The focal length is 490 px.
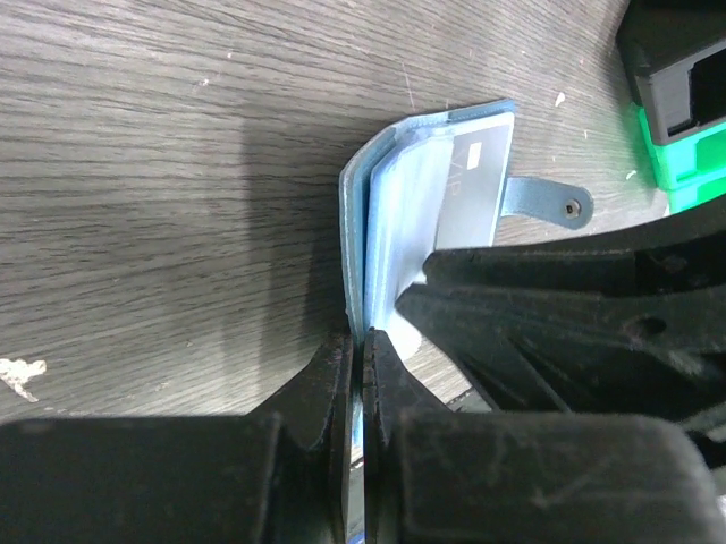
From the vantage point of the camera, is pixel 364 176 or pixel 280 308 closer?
pixel 364 176

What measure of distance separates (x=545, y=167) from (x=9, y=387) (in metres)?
0.281

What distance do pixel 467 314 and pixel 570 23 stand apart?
187 mm

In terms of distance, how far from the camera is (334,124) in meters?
0.153

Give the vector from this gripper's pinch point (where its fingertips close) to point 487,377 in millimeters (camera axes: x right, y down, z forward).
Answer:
(45, 17, 18)

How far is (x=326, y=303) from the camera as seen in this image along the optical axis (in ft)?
0.601

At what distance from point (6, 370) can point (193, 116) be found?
0.232 ft

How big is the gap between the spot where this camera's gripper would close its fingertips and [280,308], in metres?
0.030

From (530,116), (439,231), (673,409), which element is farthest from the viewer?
(530,116)

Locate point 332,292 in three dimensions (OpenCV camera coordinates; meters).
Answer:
(-0.011, 0.008, 0.184)

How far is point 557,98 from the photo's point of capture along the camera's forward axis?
0.900ft

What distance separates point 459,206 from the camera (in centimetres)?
22.0

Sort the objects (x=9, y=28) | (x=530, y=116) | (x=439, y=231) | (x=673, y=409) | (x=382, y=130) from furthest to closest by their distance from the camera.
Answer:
(x=530, y=116)
(x=439, y=231)
(x=382, y=130)
(x=673, y=409)
(x=9, y=28)

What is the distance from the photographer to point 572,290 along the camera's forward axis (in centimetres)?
16.9

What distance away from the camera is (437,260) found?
0.615 ft

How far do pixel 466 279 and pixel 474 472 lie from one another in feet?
0.516

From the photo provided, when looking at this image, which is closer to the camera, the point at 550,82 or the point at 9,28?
the point at 9,28

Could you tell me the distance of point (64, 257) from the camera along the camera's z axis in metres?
0.107

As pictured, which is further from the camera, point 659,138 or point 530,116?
point 659,138

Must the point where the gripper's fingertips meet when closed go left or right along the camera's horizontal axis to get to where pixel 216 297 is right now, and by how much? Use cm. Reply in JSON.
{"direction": "left", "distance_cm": 4.0}

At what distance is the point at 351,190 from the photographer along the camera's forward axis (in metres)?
0.129

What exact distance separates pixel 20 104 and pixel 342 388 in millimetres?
81

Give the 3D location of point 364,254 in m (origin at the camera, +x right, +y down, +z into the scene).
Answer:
(0.000, -0.005, 0.138)

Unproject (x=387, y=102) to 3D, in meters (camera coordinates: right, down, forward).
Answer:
(0.008, -0.058, 0.168)

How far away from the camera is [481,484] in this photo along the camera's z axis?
3.1 centimetres

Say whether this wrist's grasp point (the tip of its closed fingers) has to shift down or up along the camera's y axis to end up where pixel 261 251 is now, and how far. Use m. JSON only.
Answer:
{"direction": "up", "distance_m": 0.025}

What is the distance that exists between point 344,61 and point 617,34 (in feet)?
0.807
